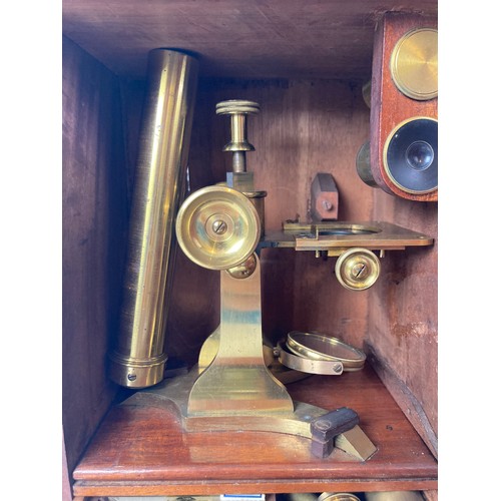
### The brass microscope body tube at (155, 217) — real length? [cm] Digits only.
20.0

